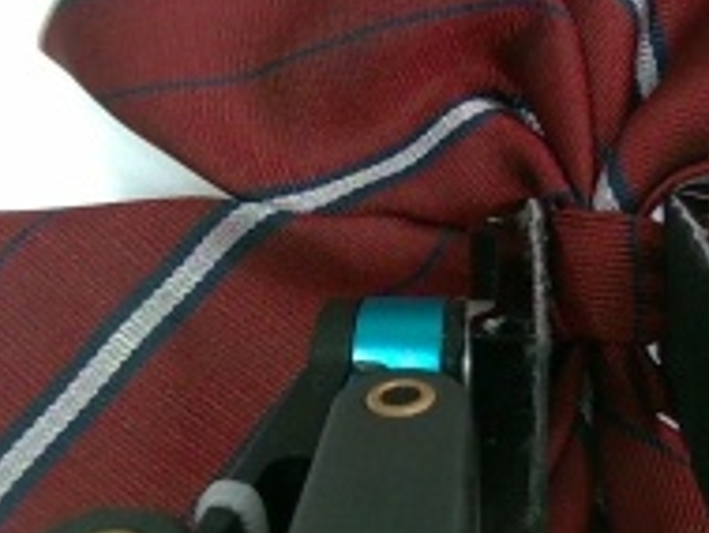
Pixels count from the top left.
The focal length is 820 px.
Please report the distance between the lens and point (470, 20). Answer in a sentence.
It's roughly 113 millimeters from the lens.

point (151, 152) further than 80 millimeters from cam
yes

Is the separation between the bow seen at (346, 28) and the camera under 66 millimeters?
no

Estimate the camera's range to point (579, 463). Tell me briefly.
About 112 millimeters from the camera.

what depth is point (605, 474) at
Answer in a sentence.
It's about 108 millimeters away.

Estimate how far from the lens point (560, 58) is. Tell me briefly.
111 millimeters.

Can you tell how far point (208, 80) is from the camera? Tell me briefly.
122 millimeters from the camera.

